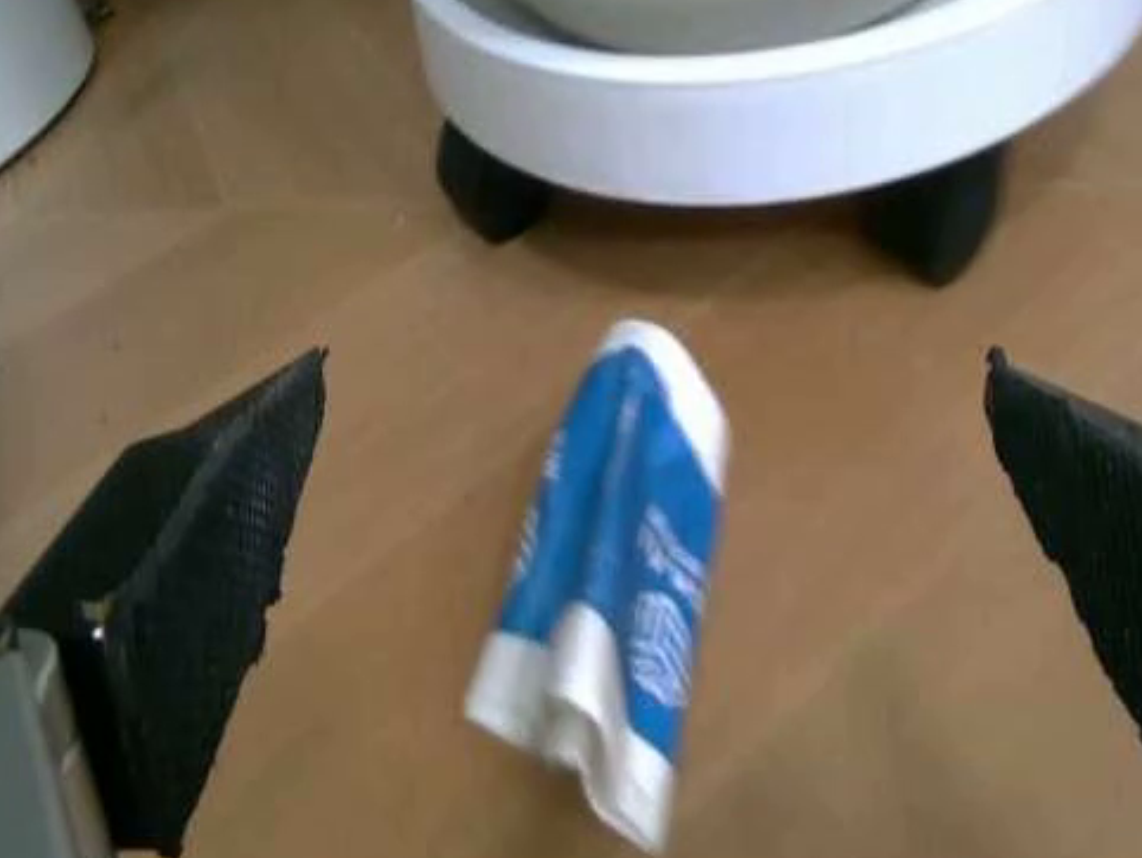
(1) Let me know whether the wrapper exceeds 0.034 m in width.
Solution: Yes.
